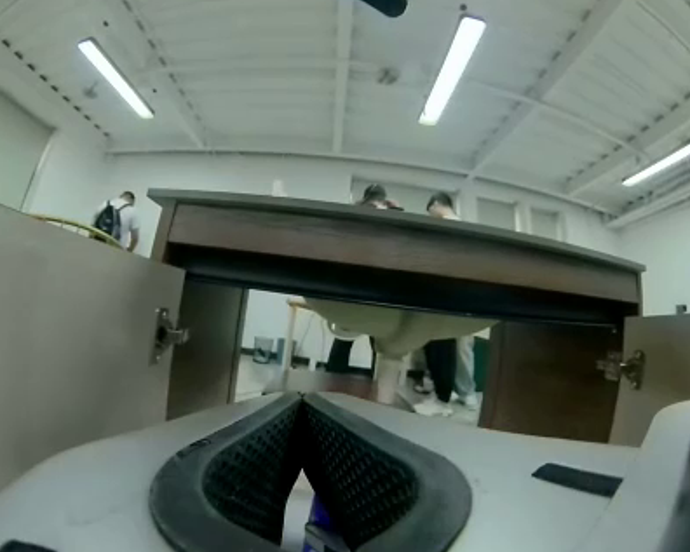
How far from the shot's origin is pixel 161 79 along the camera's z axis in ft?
6.850

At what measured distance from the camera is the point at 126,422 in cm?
17.5

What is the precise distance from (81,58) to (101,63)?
0.424m

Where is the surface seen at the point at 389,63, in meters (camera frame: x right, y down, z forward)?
(0.486, -1.927, 2.032)

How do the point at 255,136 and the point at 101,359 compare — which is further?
the point at 255,136

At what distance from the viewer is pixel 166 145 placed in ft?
10.242

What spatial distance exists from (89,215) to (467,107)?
5.254m

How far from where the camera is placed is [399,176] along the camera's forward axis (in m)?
3.440

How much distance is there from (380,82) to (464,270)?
2.764 meters

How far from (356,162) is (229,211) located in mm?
3484

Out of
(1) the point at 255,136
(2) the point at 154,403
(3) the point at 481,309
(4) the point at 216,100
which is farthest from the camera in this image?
(1) the point at 255,136

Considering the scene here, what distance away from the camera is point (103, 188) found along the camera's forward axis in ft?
9.724

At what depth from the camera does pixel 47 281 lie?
0.097 metres

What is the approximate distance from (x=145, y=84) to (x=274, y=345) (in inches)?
141.57

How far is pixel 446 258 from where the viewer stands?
0.935 ft

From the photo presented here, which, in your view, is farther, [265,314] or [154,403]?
[265,314]

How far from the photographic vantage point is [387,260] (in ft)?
0.908

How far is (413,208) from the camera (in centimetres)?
344.9

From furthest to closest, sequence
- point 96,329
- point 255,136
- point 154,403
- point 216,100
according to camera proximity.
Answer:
point 255,136 → point 216,100 → point 154,403 → point 96,329

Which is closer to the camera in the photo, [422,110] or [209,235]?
[209,235]

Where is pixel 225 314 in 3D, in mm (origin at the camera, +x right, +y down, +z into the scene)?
(-239, 80, 491)

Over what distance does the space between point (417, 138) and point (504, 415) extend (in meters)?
3.229

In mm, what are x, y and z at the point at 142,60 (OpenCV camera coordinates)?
(-2070, -2373, 1771)
